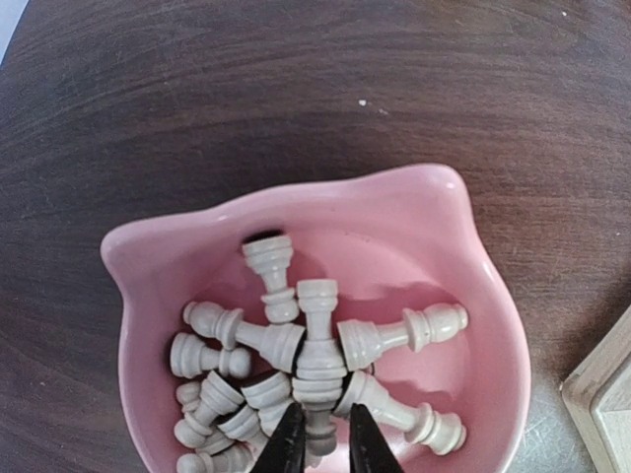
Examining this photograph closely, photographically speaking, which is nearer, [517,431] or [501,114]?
[517,431]

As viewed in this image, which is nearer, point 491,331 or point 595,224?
point 491,331

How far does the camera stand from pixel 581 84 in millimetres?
122

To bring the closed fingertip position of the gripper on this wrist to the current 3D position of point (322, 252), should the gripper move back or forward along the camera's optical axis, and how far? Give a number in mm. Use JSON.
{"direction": "forward", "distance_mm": 22}

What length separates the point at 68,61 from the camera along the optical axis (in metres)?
0.143

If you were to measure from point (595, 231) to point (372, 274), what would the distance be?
0.109 m

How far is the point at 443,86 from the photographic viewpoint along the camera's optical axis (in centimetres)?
12.6

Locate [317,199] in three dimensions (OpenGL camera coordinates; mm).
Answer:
(-2, 12, -84)

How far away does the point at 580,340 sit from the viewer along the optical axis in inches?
4.53

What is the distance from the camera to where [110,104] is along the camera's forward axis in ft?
0.448

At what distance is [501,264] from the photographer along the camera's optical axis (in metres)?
0.120

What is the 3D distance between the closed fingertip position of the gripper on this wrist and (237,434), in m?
0.033

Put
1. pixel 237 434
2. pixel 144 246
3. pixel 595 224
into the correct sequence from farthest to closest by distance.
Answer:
pixel 595 224 > pixel 237 434 > pixel 144 246

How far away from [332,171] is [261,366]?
0.077 meters

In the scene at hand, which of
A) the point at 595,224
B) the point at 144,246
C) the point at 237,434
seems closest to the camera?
the point at 144,246

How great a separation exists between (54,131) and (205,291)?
14.0 centimetres

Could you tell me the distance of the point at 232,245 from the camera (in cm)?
10.4

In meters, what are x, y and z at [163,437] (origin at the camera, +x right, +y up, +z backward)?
(-0.056, -0.066, -0.093)

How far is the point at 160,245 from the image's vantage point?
76 mm

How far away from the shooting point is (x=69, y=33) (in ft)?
0.477

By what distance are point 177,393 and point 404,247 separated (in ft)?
0.310

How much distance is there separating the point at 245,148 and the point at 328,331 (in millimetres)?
80

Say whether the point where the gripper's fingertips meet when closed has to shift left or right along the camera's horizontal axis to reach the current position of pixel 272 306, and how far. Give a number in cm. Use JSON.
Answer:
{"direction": "left", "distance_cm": 1.7}

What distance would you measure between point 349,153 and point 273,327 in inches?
2.83

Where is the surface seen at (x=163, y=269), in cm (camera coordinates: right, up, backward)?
(-4.5, -0.6, -8.5)

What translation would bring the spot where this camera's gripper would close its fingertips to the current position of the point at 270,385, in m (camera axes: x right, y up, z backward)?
(-0.018, 0.009, -0.005)
